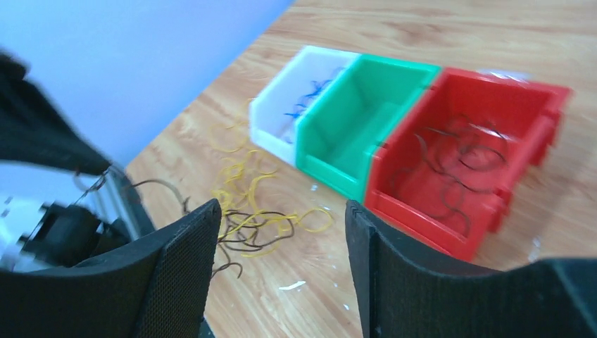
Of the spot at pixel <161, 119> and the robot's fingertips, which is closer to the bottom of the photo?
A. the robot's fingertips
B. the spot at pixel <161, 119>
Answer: A
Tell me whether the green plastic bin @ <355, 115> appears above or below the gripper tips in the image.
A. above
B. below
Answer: A
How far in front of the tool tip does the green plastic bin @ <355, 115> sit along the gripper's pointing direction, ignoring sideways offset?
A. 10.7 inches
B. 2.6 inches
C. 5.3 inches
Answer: A
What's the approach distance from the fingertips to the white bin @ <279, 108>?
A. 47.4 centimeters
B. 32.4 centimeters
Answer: B
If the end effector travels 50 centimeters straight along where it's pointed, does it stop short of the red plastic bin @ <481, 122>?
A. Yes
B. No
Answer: B
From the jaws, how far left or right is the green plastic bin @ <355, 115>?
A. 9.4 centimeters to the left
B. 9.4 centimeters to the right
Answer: B
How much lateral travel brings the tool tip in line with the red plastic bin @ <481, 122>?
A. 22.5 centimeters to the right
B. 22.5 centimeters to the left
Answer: A
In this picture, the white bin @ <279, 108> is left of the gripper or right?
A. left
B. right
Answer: A
